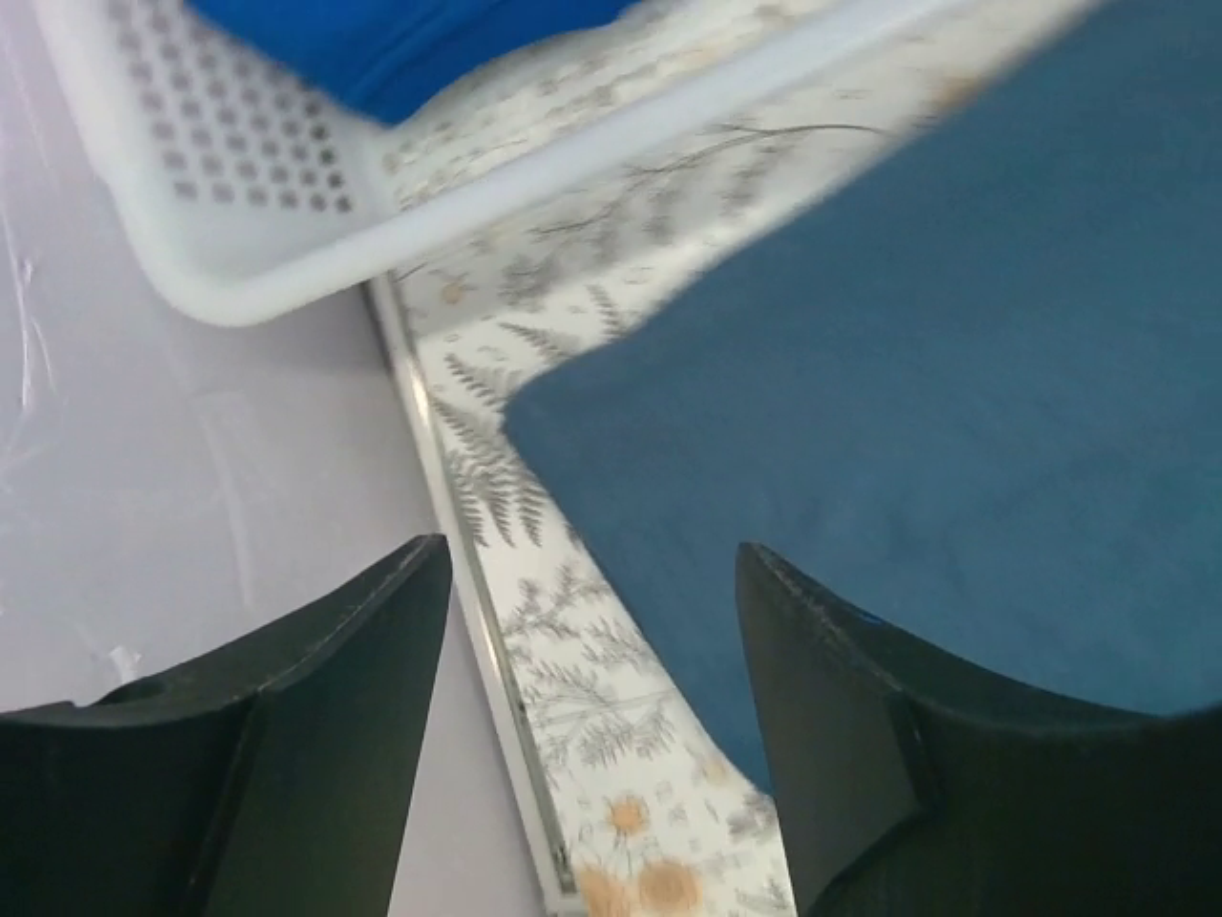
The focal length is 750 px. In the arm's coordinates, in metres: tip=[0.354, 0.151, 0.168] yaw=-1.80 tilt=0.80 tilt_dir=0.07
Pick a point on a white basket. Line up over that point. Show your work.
White basket: pixel (260, 199)
Going straight down, the gripper lands at: (707, 465)
Gap right in the image ~ -0.151 m
Gap up in the image ~ 0.098 m
Image right, in the arm's axes = (cos(yaw), sin(yaw)) = (cos(-1.80), sin(-1.80)) = (-0.227, -0.974)
Image up, in the arm's axes = (-sin(yaw), cos(yaw)) = (0.974, -0.227)
Move = gap right * image right + gap up * image up = -0.151 * (-0.227, -0.974) + 0.098 * (0.974, -0.227) = (0.130, 0.125) m
Target = tip + move = (0.354, 0.151) + (0.130, 0.125) = (0.484, 0.276) m
Length of the move = sqrt(0.130**2 + 0.125**2) = 0.180 m
Already lined up (within 0.02 m)? 0.180 >= 0.02, so no
